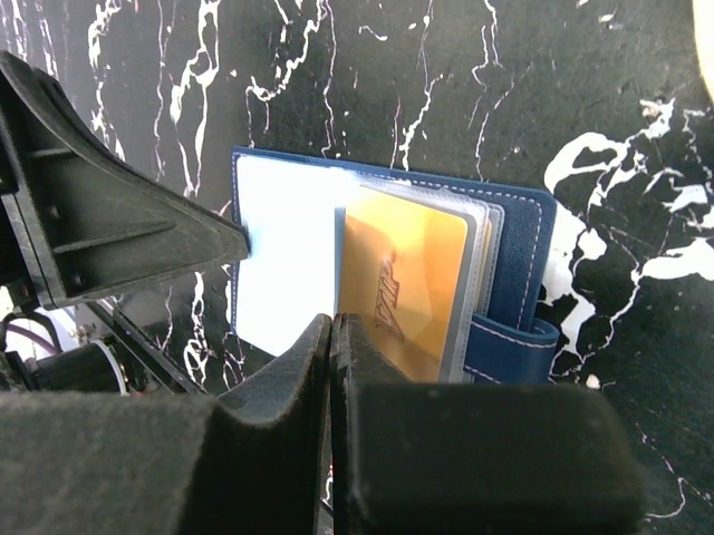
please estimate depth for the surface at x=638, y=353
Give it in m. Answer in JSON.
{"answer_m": 0.125}
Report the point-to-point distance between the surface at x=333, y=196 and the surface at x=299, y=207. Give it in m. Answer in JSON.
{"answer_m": 0.020}
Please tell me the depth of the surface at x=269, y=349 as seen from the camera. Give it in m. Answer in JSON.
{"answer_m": 0.225}
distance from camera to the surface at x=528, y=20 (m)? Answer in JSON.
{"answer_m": 0.123}
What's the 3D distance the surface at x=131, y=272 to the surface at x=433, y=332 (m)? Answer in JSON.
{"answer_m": 0.138}
